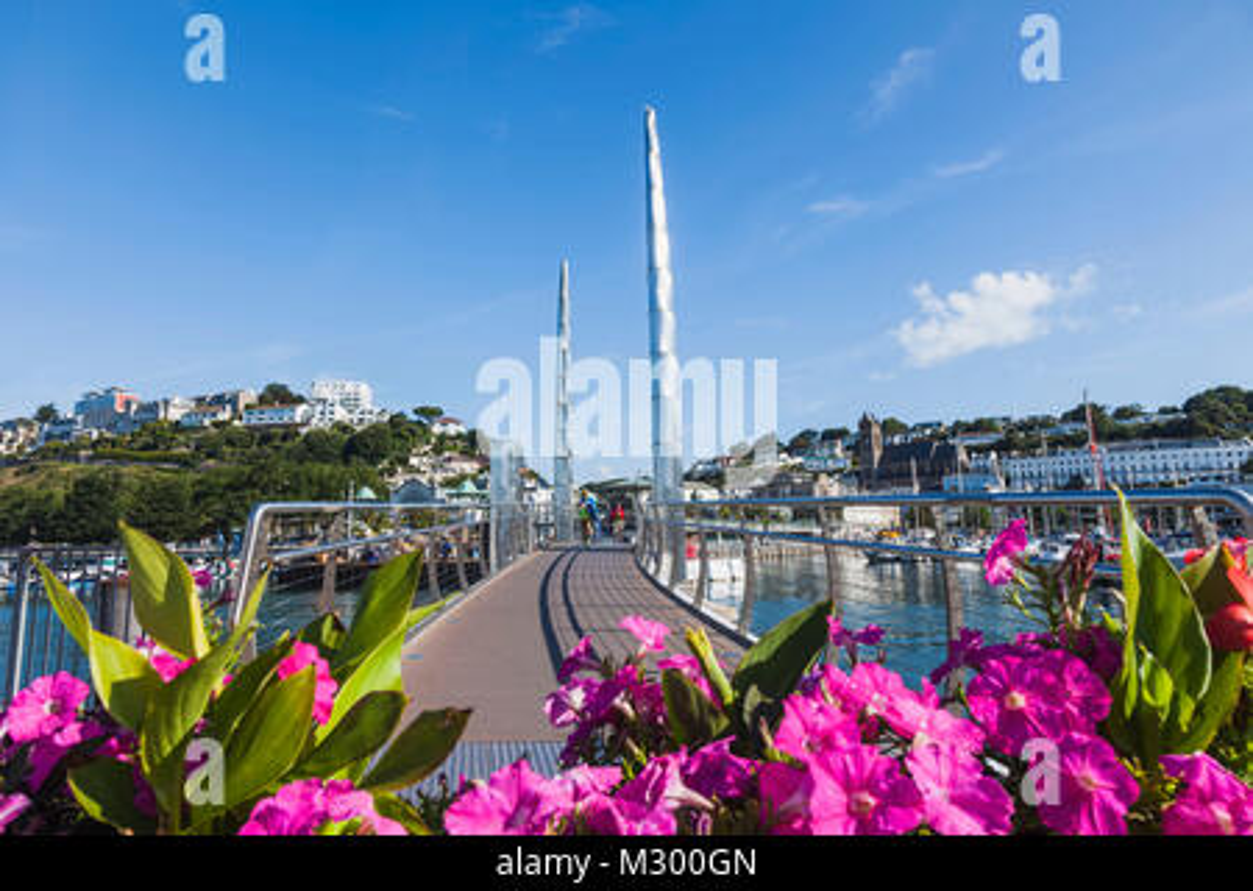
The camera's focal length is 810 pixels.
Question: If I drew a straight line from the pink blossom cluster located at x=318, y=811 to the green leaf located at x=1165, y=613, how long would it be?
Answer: 74.9 centimetres

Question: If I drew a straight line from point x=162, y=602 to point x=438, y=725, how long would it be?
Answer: 32.1 centimetres

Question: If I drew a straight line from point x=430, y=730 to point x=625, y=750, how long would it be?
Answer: 18.5 centimetres

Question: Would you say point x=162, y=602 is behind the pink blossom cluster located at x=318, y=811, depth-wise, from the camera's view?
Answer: yes

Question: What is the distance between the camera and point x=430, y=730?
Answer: 74.6 centimetres

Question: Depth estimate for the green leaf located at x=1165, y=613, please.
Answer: 73.2 centimetres

